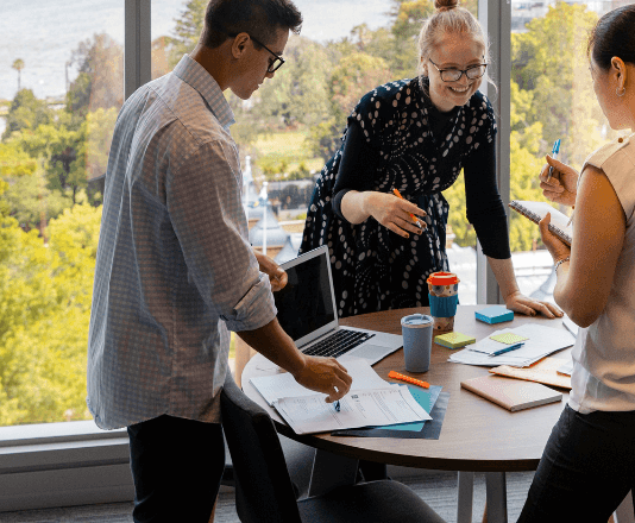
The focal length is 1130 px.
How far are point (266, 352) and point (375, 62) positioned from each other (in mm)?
1908

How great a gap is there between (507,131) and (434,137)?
1.10 metres

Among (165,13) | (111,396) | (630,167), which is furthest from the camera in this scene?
(165,13)

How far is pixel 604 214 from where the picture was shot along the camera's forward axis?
194 centimetres

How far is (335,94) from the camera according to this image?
3.98 metres

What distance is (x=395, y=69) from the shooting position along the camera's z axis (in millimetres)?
4007

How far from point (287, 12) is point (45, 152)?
1817 mm

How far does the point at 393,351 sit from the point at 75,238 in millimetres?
1512

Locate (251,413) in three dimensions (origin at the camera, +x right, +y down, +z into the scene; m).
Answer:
(-0.12, 0.28, 2.14)

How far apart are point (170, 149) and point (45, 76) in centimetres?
186

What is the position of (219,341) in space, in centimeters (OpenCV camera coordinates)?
(-20, 17, 239)

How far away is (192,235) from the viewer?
2.15m

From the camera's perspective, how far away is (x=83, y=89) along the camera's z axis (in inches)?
152

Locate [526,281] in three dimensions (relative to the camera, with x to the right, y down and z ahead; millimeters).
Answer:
(761, 71, 4110)

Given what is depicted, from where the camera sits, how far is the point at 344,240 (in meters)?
3.22

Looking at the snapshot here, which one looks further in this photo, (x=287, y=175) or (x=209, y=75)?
(x=287, y=175)

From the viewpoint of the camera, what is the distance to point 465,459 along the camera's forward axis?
87.7 inches

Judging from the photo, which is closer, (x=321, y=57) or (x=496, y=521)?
(x=496, y=521)

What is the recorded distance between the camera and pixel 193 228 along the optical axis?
215cm

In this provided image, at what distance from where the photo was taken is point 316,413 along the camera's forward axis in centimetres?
244

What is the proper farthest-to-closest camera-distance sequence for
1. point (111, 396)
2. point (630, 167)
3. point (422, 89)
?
point (422, 89) → point (111, 396) → point (630, 167)

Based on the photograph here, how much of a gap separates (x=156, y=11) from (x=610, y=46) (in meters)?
2.17
